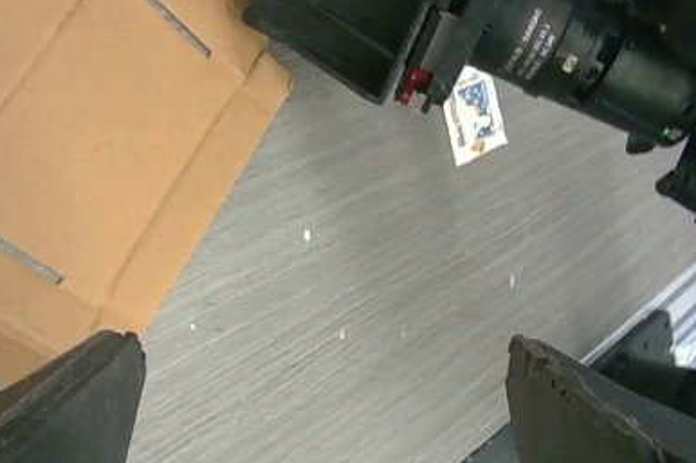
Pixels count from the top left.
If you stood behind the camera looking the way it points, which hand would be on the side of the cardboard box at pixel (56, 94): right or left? Left
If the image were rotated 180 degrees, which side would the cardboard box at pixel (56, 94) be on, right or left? Right
